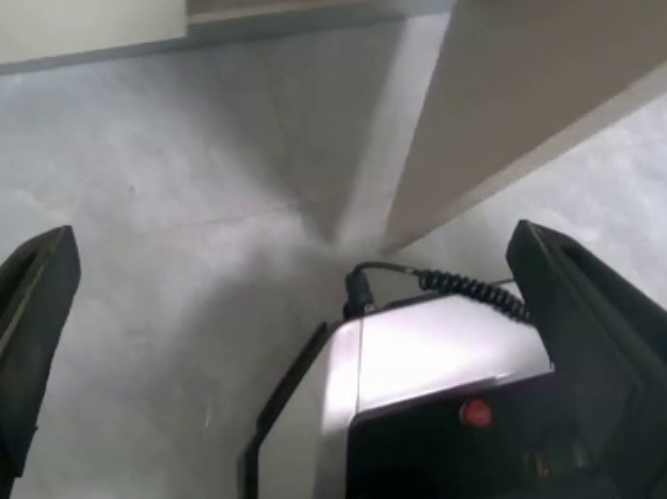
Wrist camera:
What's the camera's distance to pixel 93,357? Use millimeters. 753
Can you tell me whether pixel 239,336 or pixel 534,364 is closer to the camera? pixel 534,364
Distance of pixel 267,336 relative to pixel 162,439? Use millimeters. 201
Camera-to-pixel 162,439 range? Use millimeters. 752
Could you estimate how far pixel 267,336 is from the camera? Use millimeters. 813
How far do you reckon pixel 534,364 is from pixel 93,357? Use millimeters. 549
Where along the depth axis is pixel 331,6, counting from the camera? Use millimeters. 799
